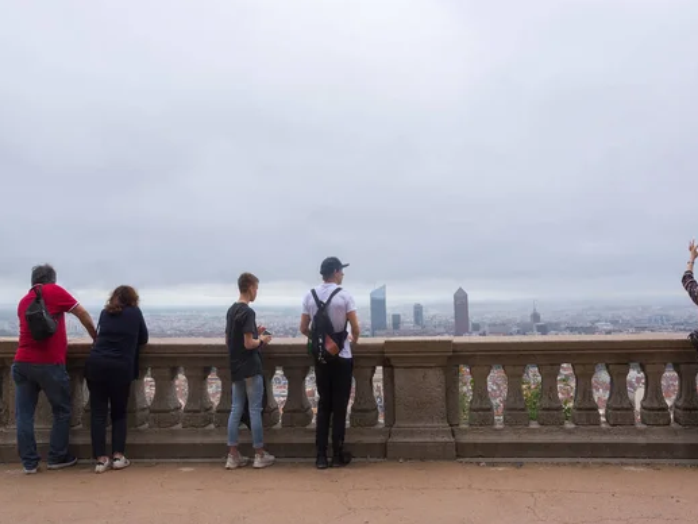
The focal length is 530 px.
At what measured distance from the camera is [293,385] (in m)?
5.41

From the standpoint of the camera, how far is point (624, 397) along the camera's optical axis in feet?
16.7

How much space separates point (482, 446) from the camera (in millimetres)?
5039

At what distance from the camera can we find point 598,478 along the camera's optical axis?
14.7ft

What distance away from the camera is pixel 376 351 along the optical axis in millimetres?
5249

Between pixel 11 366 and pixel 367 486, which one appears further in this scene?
pixel 11 366

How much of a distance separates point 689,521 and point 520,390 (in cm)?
182

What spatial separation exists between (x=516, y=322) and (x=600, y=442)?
16227mm

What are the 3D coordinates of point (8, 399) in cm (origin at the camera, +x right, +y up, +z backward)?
(-357, -144, -569)

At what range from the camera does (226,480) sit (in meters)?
4.72

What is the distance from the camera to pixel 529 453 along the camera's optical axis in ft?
16.4

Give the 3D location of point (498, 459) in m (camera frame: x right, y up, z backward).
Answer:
(1.41, -1.86, -4.99)

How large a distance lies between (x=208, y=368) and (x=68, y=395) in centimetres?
132

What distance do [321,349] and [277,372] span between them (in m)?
1.35

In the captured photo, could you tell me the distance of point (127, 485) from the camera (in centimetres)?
465

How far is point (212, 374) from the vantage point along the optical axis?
5987mm

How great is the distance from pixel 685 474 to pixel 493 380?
2.11 meters

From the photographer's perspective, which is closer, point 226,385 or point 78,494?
point 78,494

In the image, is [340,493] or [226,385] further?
[226,385]

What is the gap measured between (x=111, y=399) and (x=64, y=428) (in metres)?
0.56

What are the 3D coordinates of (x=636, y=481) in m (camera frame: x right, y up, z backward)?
(2.41, -1.84, -4.41)
